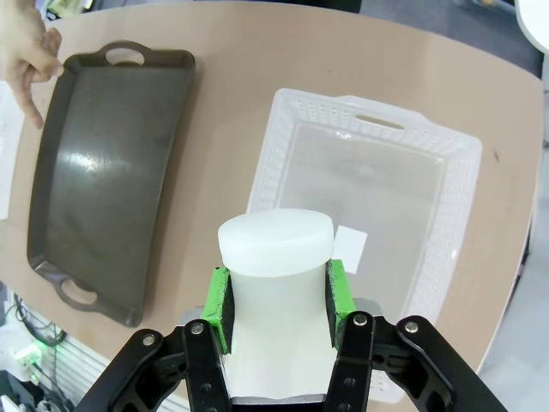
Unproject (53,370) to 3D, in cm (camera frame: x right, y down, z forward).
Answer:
(-64.8, 45.4, 66.2)

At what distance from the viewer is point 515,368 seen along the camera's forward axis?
2.826ft

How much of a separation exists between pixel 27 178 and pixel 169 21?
39.8 cm

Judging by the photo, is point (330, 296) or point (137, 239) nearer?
point (330, 296)

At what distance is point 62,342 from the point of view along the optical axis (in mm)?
645

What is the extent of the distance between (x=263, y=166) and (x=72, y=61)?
405mm

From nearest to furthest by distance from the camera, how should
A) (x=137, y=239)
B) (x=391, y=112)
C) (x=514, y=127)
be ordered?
(x=391, y=112), (x=514, y=127), (x=137, y=239)

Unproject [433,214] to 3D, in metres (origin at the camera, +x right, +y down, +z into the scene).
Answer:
(0.188, -0.001, 0.339)

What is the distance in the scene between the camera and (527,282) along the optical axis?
0.877 metres

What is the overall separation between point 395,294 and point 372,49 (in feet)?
1.010

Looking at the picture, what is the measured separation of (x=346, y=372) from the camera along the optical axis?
0.289 ft

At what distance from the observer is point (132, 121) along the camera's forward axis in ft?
1.337

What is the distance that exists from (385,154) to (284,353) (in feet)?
0.912

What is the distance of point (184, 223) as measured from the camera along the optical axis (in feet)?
1.315

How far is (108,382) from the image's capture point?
0.079 m

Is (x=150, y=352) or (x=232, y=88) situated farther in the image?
(x=232, y=88)

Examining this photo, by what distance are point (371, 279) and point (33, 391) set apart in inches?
40.53

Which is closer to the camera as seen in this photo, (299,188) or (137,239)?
(299,188)

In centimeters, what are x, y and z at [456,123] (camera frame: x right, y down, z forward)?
(22.4, -11.4, 32.9)

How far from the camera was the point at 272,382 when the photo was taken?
14.8 cm

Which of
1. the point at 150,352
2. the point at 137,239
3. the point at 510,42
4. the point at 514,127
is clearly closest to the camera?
the point at 150,352

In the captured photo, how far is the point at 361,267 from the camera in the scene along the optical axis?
0.359m

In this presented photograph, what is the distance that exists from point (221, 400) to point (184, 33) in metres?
0.463
